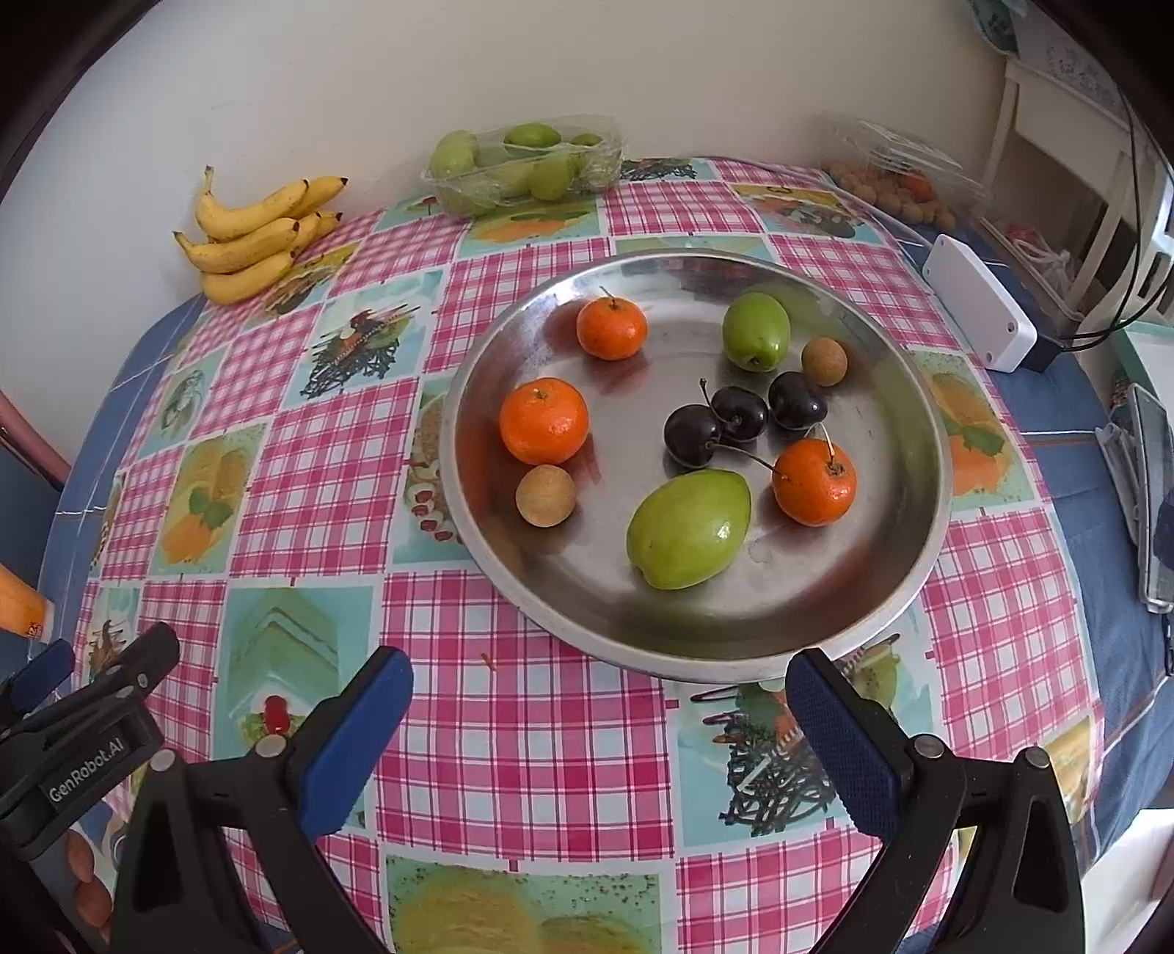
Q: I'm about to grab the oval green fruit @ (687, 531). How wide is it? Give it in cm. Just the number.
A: 5.3
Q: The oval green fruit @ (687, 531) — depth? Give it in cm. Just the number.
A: 15.5
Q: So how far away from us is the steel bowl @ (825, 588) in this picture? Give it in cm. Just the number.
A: 17.1
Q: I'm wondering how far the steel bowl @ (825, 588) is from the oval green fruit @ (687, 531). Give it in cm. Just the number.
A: 7.1
